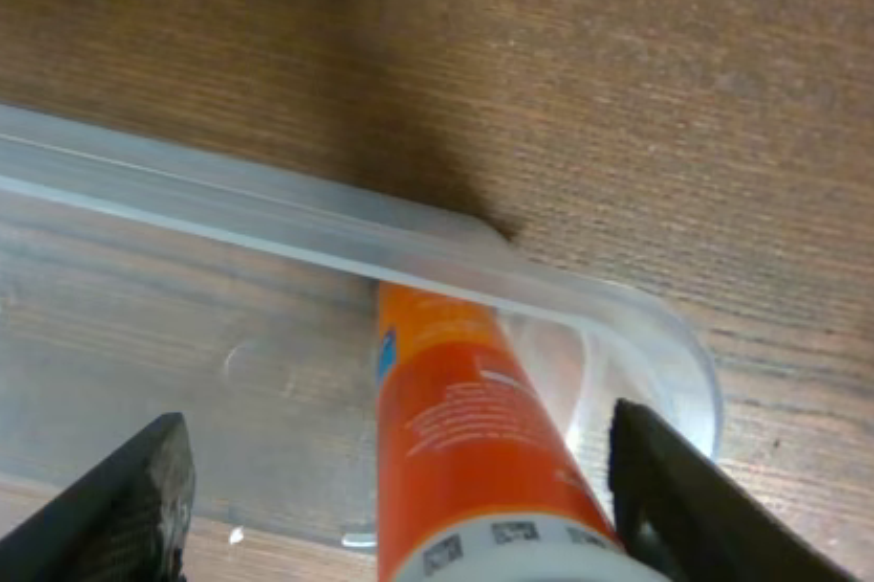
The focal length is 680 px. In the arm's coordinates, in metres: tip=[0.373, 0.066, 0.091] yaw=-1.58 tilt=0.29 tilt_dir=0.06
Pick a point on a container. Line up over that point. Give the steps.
Container: at (9, 279)
Where the gripper would land: (381, 282)
Gap right in the image ≈ -0.110 m
Gap up in the image ≈ -0.004 m
Image right, in the arm's axes = (cos(yaw), sin(yaw)) = (cos(-1.58), sin(-1.58)) = (-0.009, -1.000)
Image up, in the arm's axes = (-sin(yaw), cos(yaw)) = (1.000, -0.009)
Move = gap right · image right + gap up · image up = -0.110 · (-0.009, -1.000) + (-0.004) · (1.000, -0.009) = (-0.003, 0.110) m
Goal = tip + move = (0.373, 0.066) + (-0.003, 0.110) = (0.370, 0.176) m
Distance to move = √((-0.003)² + 0.110²) = 0.110 m
Lined up to begin with (within 0.02 m)? 0.110 ≥ 0.02, so no
